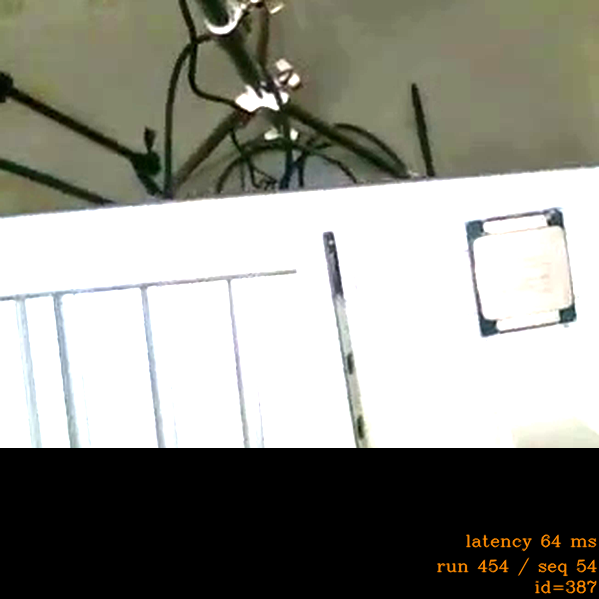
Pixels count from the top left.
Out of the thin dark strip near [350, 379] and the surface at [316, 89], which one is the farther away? surface at [316, 89]
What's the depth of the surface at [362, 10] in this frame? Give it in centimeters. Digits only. 117.9
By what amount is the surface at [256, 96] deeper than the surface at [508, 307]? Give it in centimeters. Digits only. 48.7
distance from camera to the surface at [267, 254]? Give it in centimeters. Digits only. 33.5
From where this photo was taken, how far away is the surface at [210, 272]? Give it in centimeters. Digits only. 33.6
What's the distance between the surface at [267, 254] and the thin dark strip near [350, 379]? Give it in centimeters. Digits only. 6.9
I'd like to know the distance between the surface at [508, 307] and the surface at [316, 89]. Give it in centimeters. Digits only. 89.8
